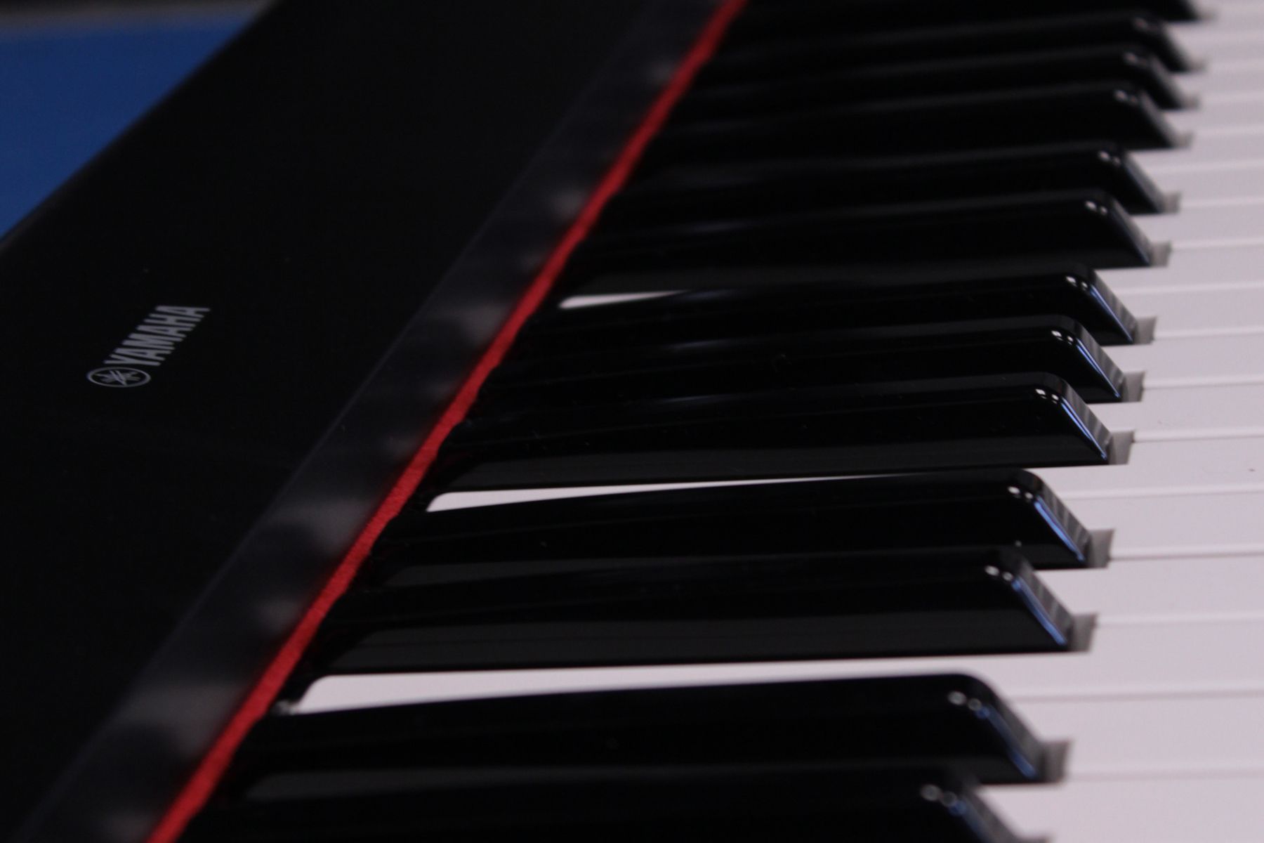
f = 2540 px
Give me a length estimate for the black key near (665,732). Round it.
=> 9 cm.
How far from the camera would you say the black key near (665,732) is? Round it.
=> 29 cm.
